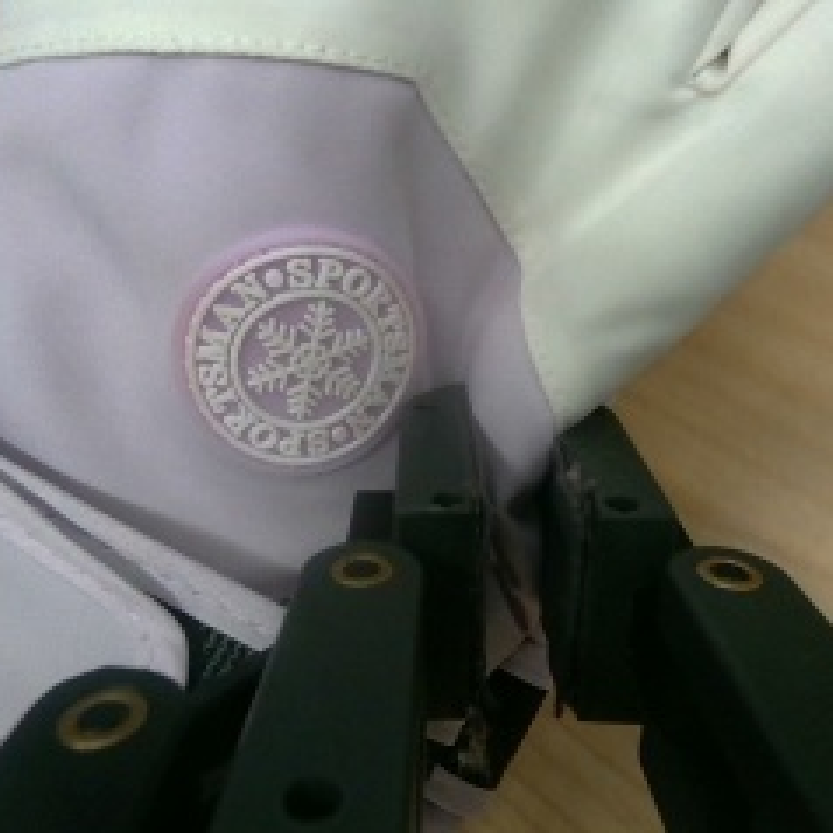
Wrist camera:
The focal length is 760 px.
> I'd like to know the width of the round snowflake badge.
1.1 inches
